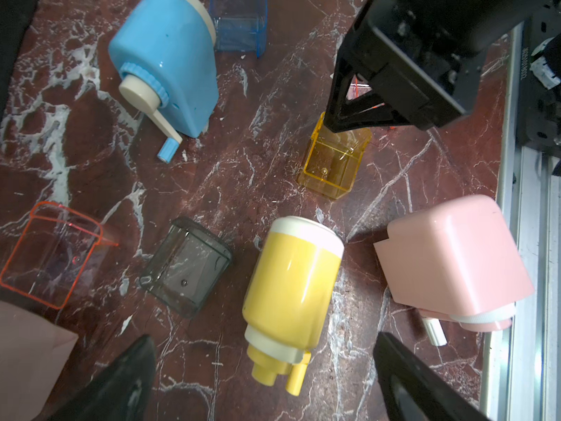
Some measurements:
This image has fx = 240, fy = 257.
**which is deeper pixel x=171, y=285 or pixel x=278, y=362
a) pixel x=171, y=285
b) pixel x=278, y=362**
a)

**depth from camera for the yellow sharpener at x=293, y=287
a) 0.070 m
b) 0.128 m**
b)

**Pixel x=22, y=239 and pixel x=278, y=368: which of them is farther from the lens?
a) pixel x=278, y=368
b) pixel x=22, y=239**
b)

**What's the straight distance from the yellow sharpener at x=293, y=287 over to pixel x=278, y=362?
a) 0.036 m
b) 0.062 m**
a)

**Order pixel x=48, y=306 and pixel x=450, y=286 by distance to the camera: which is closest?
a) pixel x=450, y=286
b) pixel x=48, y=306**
a)

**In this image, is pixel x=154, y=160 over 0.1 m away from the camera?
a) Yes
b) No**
a)

